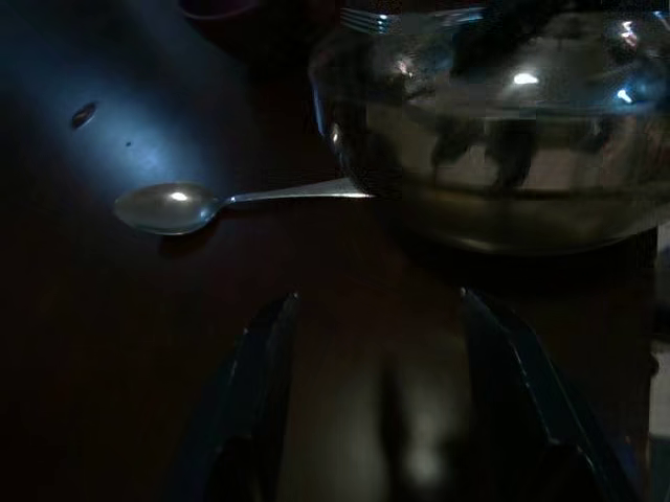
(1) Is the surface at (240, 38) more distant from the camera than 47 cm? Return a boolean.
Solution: false
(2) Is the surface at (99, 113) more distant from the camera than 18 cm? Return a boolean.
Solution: true
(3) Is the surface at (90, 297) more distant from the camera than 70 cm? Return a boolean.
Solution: false
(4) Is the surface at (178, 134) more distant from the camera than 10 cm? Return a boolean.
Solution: true
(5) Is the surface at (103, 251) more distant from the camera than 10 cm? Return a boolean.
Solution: true
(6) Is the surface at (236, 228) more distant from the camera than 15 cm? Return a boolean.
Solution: true
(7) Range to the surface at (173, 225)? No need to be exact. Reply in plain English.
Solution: Looks like 27 cm.
